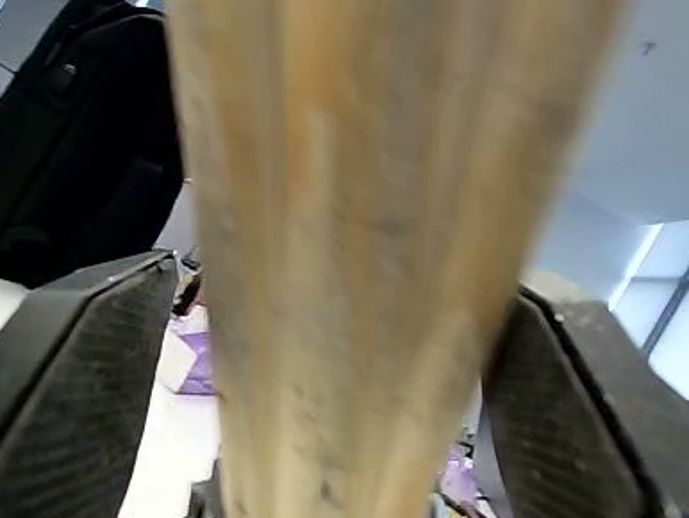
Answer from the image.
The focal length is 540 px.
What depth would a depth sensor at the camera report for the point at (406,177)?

6.0 cm

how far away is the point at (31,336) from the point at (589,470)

6.5 cm

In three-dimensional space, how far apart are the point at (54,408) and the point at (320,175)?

4.0 cm

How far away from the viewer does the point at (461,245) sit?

6.6 cm

